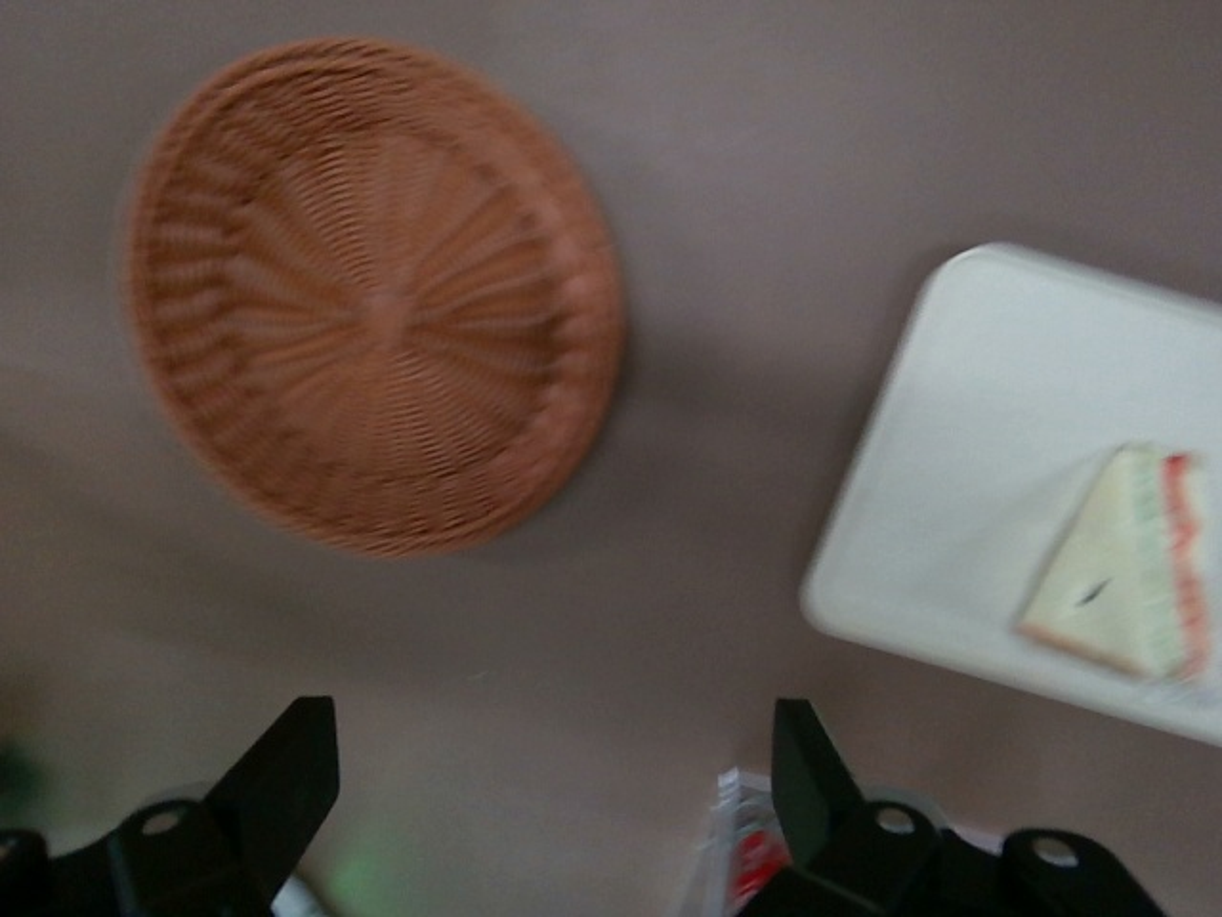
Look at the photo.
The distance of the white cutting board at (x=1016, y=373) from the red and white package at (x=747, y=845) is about 37.1 centimetres.
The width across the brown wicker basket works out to 28.7 centimetres.
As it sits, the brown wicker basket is 5.5 centimetres tall.
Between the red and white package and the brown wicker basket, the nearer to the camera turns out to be the brown wicker basket.
